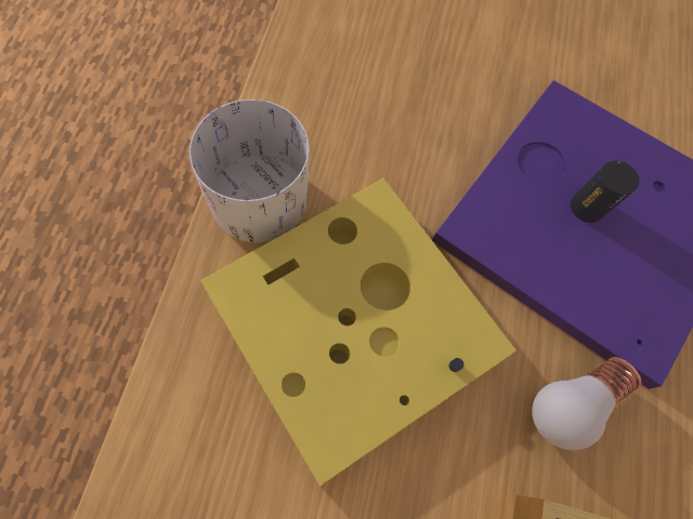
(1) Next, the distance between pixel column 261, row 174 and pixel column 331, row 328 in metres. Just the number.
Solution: 0.15
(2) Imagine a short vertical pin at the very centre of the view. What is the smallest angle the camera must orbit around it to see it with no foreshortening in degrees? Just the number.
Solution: 68
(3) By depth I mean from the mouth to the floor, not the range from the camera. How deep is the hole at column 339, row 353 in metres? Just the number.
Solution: 0.02
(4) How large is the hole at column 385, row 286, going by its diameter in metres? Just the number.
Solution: 0.04
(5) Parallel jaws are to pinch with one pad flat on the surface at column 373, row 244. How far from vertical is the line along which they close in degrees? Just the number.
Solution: 0
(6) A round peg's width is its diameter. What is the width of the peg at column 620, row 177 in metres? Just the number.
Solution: 0.03
